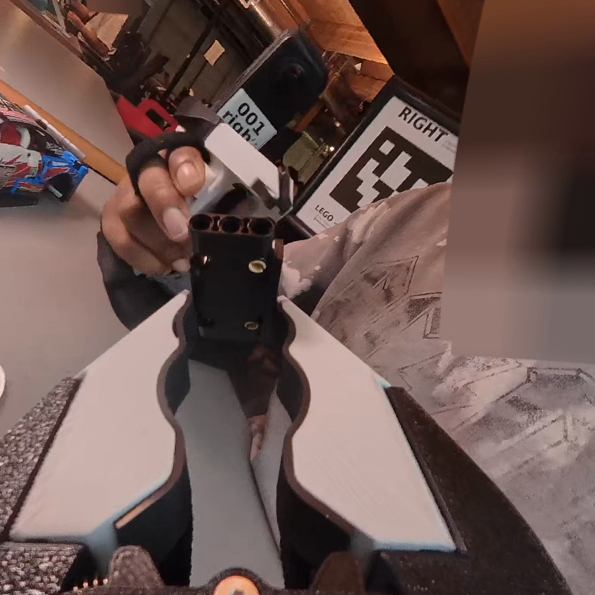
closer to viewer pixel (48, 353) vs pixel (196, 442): pixel (48, 353)
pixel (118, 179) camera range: 66.0cm
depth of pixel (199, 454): 28.3cm
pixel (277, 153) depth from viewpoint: 314.7cm
